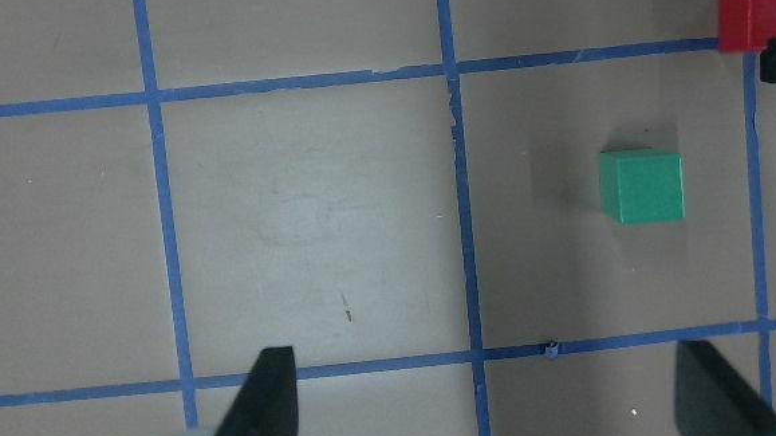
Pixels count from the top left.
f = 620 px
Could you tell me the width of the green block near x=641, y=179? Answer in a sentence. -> I'd estimate 60 mm.
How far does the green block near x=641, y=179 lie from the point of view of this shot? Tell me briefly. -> Somewhere near 455 mm.
